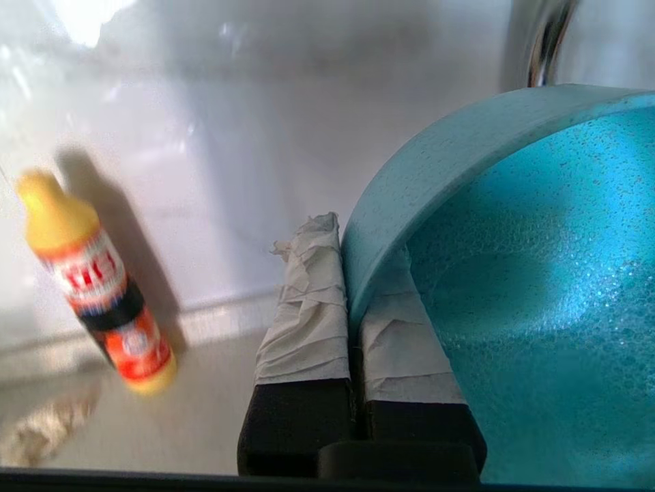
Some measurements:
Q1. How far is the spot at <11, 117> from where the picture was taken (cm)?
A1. 37.3 centimetres

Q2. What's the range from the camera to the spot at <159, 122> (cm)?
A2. 40.1 centimetres

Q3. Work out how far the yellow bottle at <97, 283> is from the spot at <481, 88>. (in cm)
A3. 40.5 centimetres

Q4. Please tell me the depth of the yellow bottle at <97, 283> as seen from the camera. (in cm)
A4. 38.9 centimetres

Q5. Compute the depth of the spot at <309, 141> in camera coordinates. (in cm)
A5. 43.7 centimetres

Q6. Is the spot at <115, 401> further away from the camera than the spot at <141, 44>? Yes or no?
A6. Yes

